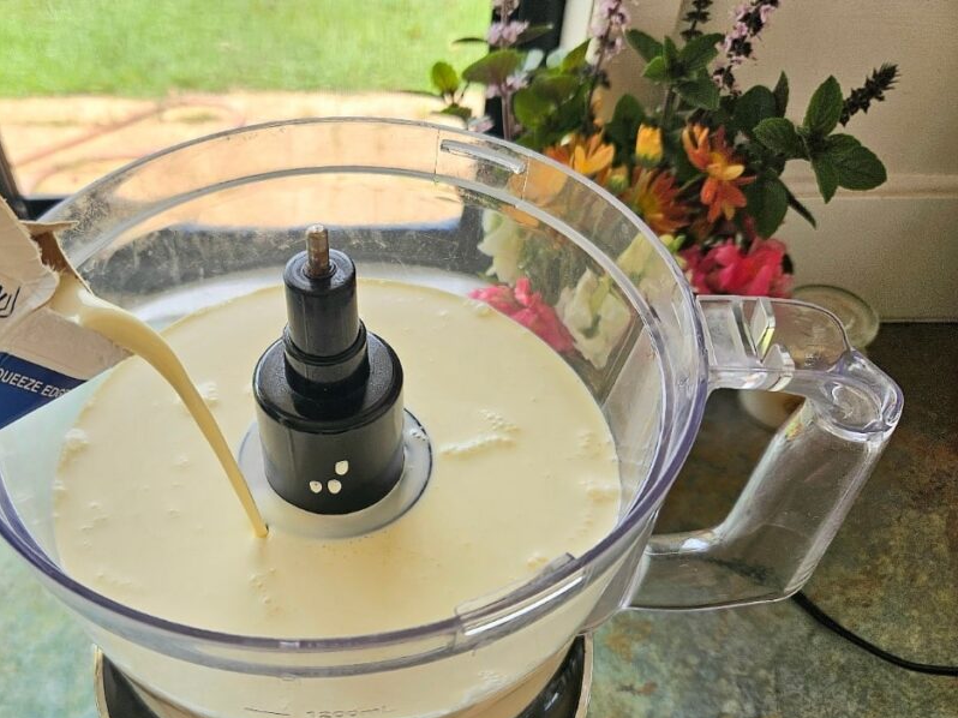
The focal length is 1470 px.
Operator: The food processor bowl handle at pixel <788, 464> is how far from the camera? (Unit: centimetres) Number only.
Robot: 37.4
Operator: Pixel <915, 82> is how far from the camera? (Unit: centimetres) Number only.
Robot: 54.1
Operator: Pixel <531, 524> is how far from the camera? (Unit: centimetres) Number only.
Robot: 36.6
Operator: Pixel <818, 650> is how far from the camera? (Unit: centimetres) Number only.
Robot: 52.3
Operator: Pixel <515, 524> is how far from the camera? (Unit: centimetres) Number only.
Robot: 36.5
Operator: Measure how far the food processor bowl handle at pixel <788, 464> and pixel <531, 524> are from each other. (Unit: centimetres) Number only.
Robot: 6.8
